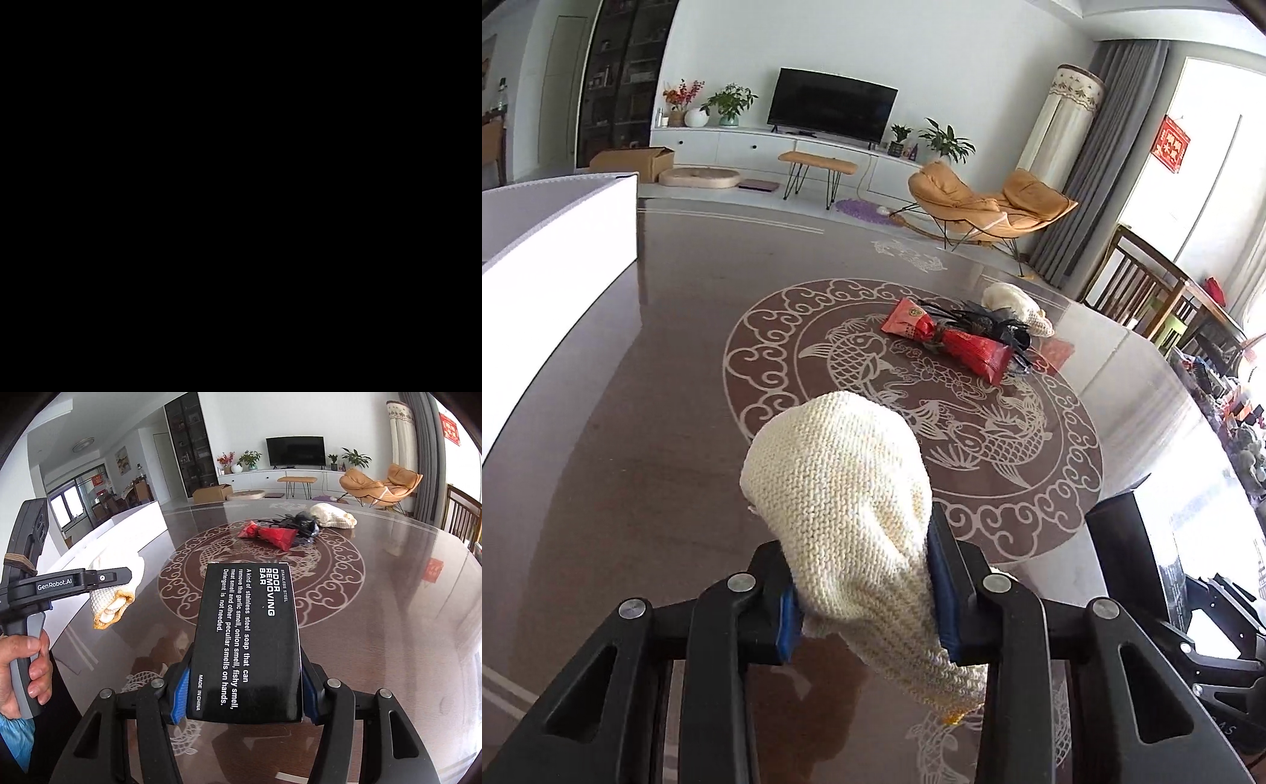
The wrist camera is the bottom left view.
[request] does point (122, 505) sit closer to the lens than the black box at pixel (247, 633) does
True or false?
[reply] false
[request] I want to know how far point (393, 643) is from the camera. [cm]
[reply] The depth is 15.2 centimeters.
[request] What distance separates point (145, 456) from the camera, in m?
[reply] The depth is 2.952 meters.
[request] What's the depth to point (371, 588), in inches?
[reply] About 8.5 inches from the camera.
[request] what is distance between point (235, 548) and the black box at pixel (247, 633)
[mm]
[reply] Estimated: 273 millimeters.
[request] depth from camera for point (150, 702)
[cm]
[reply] The camera is 6.1 centimeters from point (150, 702).
